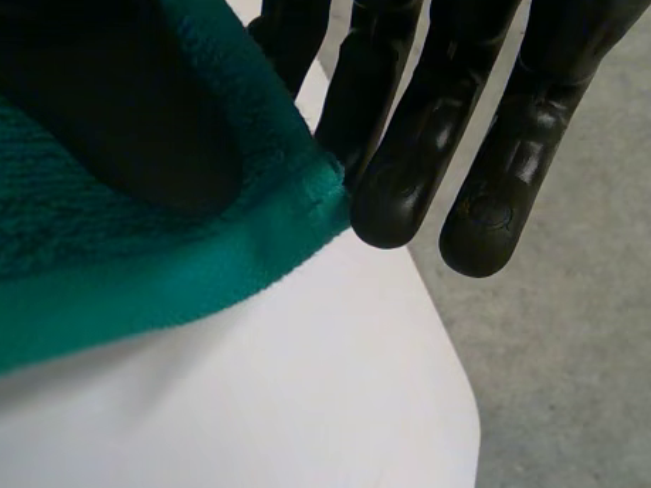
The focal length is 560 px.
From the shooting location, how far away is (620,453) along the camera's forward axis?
0.557m

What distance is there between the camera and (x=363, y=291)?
414mm

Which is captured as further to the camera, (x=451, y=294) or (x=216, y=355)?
(x=451, y=294)

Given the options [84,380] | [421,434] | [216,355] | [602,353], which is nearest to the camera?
[84,380]

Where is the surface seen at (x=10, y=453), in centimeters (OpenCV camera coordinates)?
(-8.5, 5.7, 14.6)

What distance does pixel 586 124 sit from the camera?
1.579 ft

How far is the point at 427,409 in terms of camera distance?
0.441 m

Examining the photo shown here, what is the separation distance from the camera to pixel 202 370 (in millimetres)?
223

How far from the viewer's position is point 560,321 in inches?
21.16

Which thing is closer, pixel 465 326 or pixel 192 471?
pixel 192 471

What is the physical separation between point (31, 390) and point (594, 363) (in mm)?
518

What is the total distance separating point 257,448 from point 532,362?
40.1 cm

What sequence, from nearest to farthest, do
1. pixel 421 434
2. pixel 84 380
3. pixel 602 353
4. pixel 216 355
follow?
pixel 84 380, pixel 216 355, pixel 421 434, pixel 602 353

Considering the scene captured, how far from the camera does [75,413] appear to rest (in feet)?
0.547

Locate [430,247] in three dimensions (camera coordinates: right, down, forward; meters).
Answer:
(0.103, 0.004, 0.555)

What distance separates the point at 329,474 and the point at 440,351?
0.897 ft

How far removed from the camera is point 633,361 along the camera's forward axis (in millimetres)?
527

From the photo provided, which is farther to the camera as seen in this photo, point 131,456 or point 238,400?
point 238,400

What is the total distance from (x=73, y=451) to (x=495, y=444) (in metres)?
0.531

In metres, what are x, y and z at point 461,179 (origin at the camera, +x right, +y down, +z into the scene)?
(0.126, -0.060, 0.526)

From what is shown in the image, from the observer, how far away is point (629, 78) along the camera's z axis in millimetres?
462

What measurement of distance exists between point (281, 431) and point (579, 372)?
0.397 m

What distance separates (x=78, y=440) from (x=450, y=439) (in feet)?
1.203
